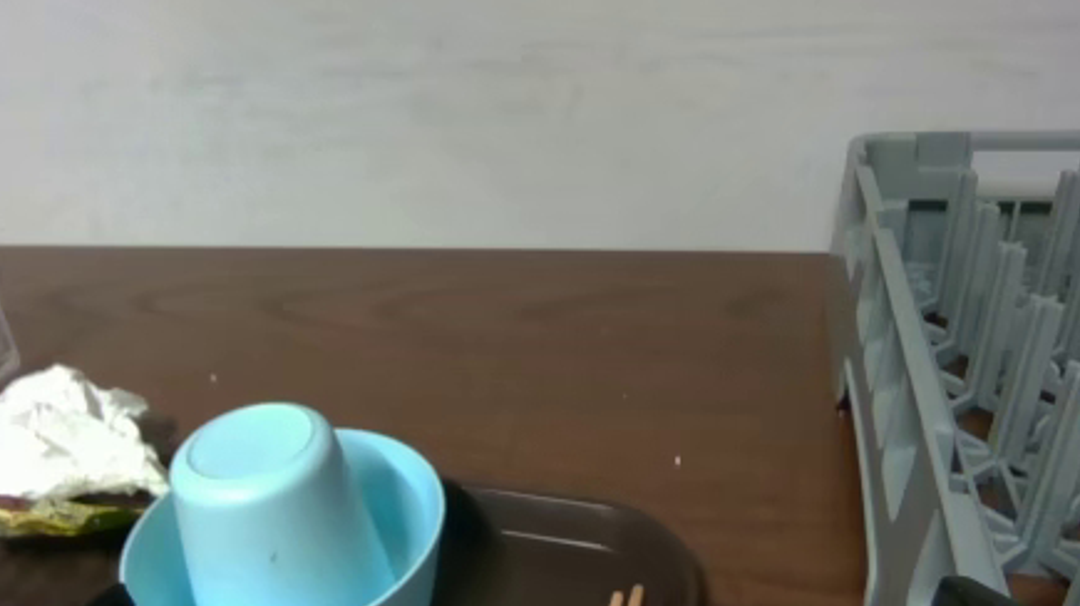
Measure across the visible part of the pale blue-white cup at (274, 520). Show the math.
Physical size ≈ 6.1 cm
Endpoints: (184, 551), (358, 493)
Size in the image = √((358 - 184)² + (551 - 493)²) = 183 px
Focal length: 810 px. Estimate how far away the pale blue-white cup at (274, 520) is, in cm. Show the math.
Depth = focal length · physical size / size in the image = 810 · 6.1 / 183 = 27.0 cm
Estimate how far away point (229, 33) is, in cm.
60.1
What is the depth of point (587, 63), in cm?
56.1
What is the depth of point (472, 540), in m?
0.354
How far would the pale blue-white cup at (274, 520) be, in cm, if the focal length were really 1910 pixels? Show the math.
Depth = focal length · physical size / size in the image = 1910 · 6.1 / 183 = 63.7 cm
